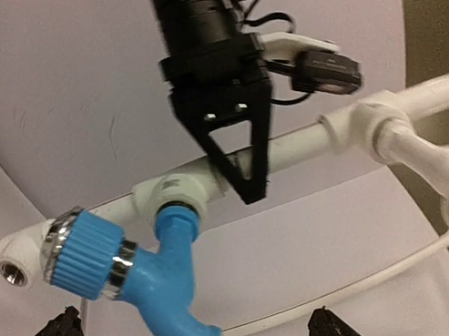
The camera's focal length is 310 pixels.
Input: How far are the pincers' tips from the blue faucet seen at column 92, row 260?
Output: 2.1 inches
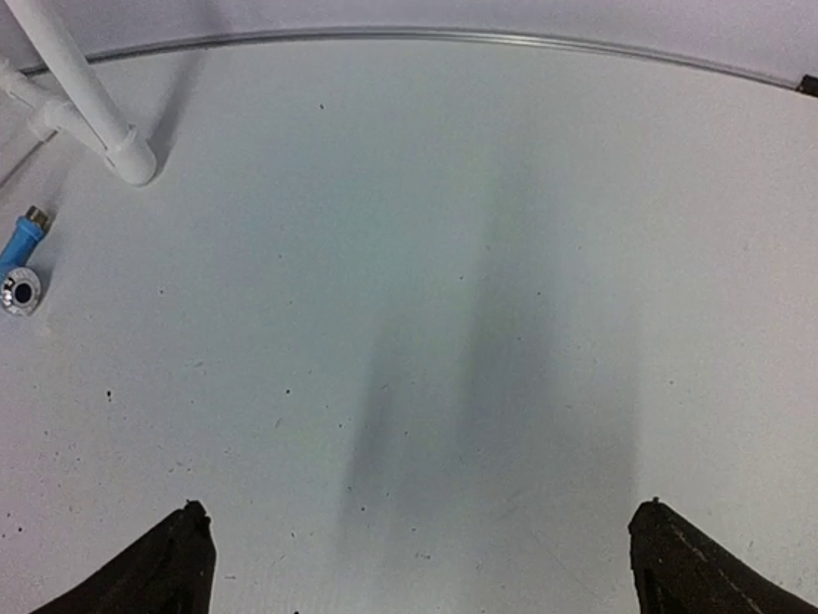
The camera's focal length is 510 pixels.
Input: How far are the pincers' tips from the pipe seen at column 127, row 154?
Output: 14.6 inches
